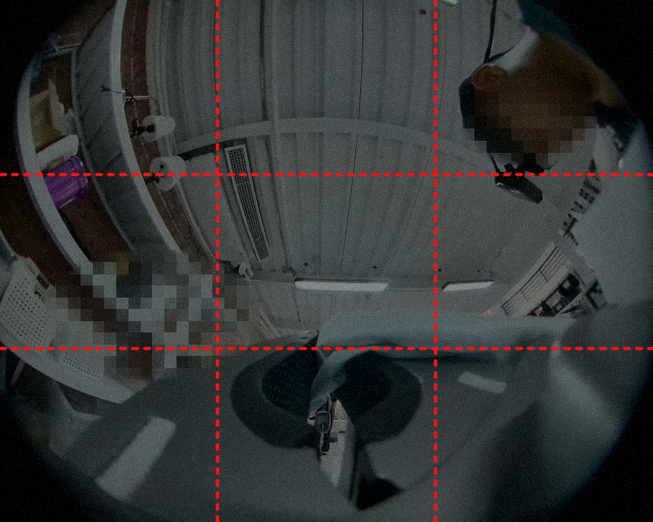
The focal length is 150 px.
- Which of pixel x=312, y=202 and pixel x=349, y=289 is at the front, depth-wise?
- That would be pixel x=312, y=202.
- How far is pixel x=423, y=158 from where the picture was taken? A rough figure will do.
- I'd estimate 1.2 m.
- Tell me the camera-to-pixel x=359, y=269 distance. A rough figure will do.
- I'd say 2.2 m.
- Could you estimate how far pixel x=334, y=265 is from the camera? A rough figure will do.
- Approximately 2.2 m.
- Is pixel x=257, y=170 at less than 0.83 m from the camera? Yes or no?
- No.
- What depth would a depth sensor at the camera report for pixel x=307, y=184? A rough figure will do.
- I'd estimate 1.4 m.
